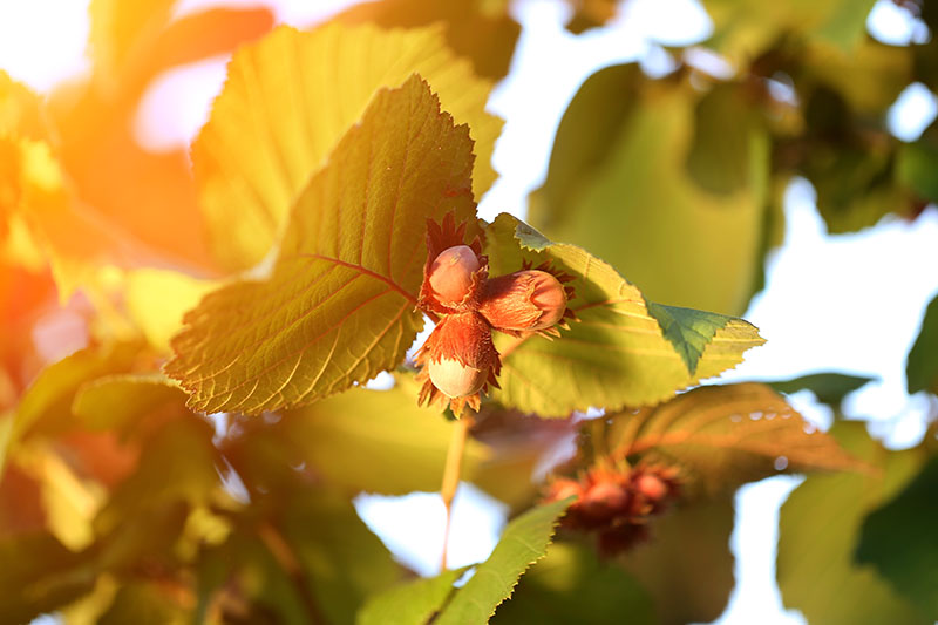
[request] Ignore everything else; how wide is the hazelnut at pixel [454, 273], in inches?
[reply] 0.4 in
[request] Could you tell me whether the cluster of nuts on branch at pixel [478, 314] would fit into a gap 1 in wide? True or false?
[reply] false
[request] Can I get the width of the small unripe nut at pixel [524, 300], in inches?
[reply] 0.6 in
[request] I'm curious how long the sunlit leaf at pixel [334, 269] is. In inches, please.
[reply] 3.8 in
[request] How far does the cluster of nuts on branch at pixel [478, 314] sit from the small unripe nut at pixel [524, 300], in inches?
[reply] 0.6 in
[request] distance from camera to the small unripe nut at pixel [524, 300], in inches?
[reply] 13.6 in
